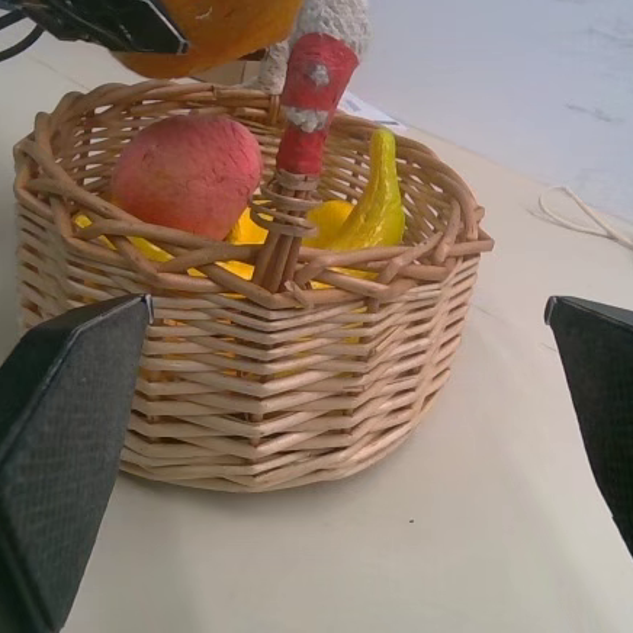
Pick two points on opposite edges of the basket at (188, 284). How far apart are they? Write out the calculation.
True span ≈ 16.6 cm
Opposite edges: (18, 263), (463, 318)
Apparent span = √((463 - 18)² + (318 - 263)²) = 448 px
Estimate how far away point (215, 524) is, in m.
0.200
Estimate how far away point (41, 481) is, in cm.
6.2
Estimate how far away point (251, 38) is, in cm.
22.2
